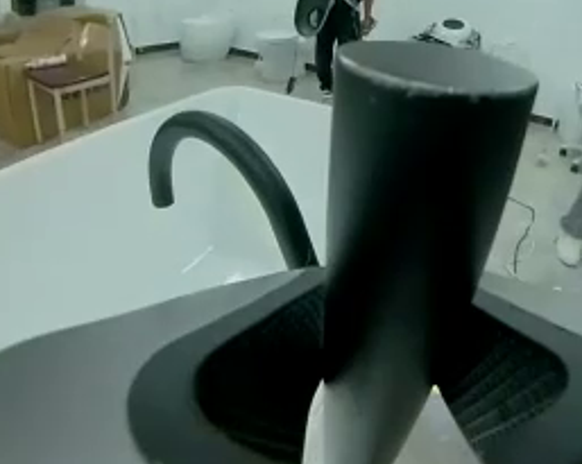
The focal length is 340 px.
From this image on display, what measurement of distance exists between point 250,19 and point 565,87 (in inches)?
142.87

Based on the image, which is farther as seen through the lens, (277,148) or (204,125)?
(277,148)

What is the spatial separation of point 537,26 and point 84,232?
353.9 centimetres

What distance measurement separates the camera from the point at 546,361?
0.076 metres

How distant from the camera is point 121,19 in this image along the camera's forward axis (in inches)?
73.84

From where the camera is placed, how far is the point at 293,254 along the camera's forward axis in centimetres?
26.7

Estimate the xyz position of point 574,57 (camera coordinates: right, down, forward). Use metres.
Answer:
(2.638, -1.439, 2.192)

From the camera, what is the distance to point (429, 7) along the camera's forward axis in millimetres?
2571

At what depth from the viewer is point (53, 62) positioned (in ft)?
5.246

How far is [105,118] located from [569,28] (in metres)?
3.894

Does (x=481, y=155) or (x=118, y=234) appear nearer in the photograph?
(x=481, y=155)

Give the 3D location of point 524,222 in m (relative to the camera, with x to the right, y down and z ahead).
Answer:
(1.174, 0.030, 1.547)

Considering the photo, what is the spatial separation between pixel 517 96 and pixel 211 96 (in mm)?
1098

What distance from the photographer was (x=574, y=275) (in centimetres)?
125.1

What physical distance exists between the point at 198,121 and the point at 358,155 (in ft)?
0.786

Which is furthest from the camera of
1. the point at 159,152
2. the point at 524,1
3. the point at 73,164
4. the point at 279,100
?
the point at 524,1

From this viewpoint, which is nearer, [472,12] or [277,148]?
[277,148]

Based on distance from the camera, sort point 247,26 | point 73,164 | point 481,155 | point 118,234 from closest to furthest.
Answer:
1. point 481,155
2. point 73,164
3. point 118,234
4. point 247,26

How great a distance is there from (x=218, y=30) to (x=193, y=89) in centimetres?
109.6

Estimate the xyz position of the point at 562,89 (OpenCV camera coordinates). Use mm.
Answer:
(2606, -1192, 2424)

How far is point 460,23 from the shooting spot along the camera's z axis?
2.101 m

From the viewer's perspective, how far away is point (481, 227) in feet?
0.228

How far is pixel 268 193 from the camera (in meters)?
0.257
